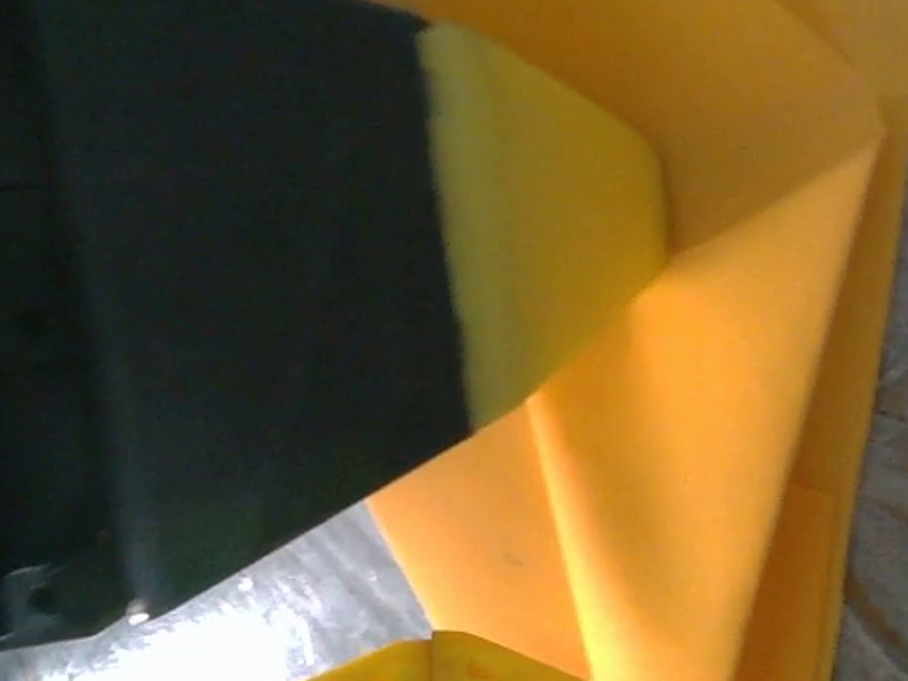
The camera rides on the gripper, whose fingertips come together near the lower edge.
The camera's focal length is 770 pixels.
the paper near <717, 403> side-to-side offset from the fingertips: 1.3 inches to the right
Image up/down needed from the tool axis for the paper near <717, 403>: Up
the paper near <717, 403> along-axis offset from the gripper tips: 0.5 inches
